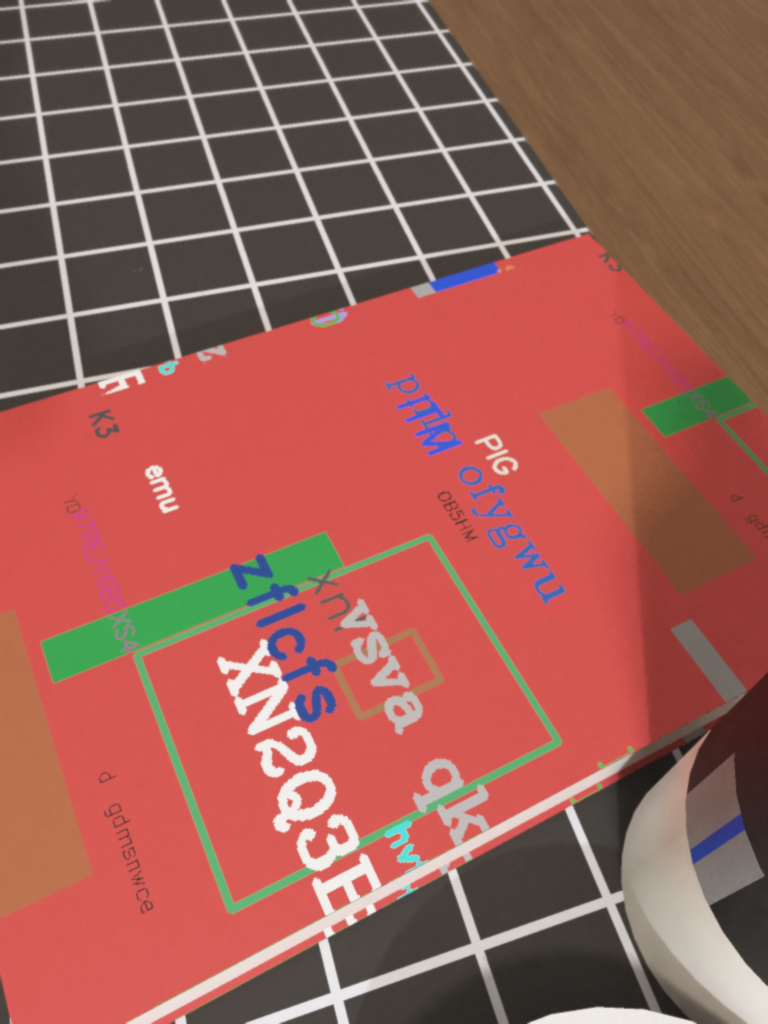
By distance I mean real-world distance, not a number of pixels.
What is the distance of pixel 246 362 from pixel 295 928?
137 mm

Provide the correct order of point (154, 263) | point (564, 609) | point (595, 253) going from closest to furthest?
point (564, 609) < point (595, 253) < point (154, 263)

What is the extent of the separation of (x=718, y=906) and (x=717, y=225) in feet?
4.739

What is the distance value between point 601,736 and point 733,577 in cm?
5.2

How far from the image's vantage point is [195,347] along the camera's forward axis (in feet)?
0.854

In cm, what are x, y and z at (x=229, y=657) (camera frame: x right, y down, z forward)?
(-3.2, 3.0, 17.5)

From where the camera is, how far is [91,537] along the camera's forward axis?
0.190 meters

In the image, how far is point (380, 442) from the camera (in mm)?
210

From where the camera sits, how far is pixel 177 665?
17.4 cm

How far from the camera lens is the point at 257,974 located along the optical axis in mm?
164

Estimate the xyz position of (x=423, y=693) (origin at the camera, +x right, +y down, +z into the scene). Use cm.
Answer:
(0.8, 3.7, 17.3)

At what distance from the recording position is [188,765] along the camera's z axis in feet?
0.532

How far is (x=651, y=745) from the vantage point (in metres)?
0.183

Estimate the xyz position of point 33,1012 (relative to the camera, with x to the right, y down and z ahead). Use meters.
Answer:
(-0.057, 0.081, 0.138)

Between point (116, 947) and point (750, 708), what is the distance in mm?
112

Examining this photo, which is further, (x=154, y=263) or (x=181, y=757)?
(x=154, y=263)

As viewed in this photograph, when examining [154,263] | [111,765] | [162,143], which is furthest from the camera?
[162,143]

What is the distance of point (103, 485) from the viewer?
19.9 centimetres

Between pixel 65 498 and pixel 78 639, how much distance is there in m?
0.037

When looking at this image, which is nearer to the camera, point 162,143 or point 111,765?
point 111,765

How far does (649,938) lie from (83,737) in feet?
0.381

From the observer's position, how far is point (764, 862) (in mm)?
119
